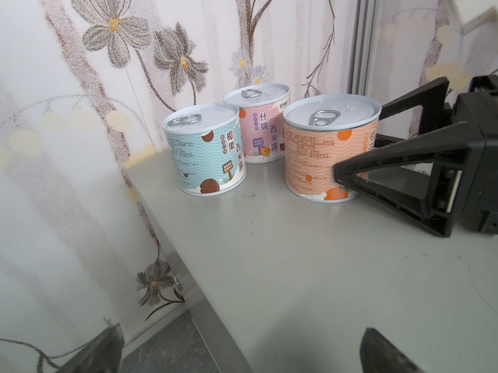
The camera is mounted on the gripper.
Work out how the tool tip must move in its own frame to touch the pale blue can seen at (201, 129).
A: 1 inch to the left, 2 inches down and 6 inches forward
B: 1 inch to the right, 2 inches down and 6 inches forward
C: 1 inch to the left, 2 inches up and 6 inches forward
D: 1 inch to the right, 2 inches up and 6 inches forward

C

